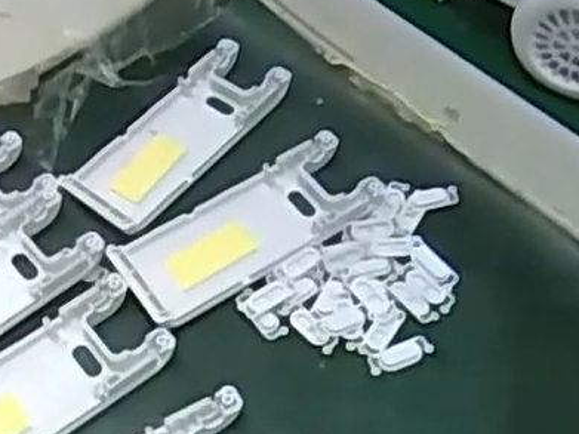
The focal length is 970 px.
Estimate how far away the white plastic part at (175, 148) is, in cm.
41.2
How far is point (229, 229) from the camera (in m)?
0.370
